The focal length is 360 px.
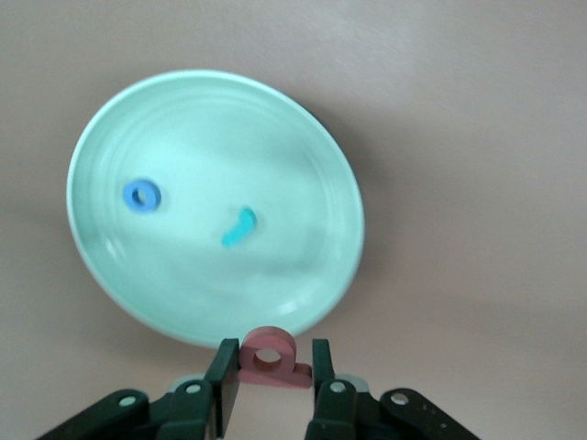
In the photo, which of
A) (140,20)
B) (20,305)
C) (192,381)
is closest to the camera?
(192,381)

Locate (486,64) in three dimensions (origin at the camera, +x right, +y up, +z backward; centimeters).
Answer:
(11.4, 9.5, -21.0)

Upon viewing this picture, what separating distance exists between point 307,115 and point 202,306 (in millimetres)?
168

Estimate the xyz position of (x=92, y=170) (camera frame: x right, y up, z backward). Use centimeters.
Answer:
(-13.3, 3.5, -23.0)

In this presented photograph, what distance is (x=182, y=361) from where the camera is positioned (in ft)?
1.035

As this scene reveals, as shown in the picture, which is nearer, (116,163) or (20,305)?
(116,163)

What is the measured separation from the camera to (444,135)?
0.228 meters

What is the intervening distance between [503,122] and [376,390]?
24.1 cm

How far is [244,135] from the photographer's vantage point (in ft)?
0.751

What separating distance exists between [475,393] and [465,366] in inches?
1.37

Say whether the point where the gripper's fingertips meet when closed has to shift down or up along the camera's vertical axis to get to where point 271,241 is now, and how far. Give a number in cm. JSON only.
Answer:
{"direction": "up", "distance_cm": 5.0}

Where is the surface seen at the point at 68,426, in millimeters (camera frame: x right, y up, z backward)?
(-63, -56, -97)

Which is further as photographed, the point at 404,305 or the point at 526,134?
the point at 404,305

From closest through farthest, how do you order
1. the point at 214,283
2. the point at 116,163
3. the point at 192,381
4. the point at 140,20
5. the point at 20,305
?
the point at 192,381, the point at 140,20, the point at 116,163, the point at 214,283, the point at 20,305

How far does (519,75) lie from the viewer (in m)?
0.212

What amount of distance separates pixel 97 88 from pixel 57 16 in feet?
0.142

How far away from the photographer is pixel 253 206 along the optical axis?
0.818 feet

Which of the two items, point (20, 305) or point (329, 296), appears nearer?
point (329, 296)

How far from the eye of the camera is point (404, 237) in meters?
0.258

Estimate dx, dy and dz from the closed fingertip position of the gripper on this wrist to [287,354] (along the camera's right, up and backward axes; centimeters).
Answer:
(0.7, 0.8, 1.6)

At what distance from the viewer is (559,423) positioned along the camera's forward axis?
1.059 feet

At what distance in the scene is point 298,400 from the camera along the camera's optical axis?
1.073ft

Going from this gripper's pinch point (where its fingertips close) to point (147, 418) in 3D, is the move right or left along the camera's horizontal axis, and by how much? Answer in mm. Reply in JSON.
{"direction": "left", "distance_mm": 35}

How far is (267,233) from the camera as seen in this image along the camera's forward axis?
256 millimetres

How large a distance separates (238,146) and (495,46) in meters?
0.166

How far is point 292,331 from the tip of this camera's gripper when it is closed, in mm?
101

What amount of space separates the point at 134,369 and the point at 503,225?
1.086 ft
